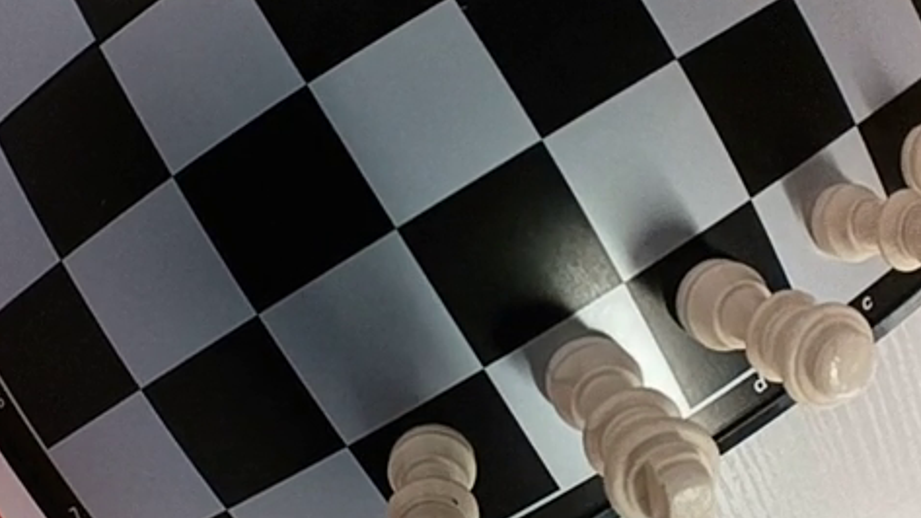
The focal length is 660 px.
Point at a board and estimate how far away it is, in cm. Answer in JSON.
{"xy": [265, 113], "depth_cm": 12.0}
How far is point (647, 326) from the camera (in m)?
0.125
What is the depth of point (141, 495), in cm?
13.0
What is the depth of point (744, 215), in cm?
12.2
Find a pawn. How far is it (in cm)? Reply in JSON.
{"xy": [435, 513], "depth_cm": 9.6}
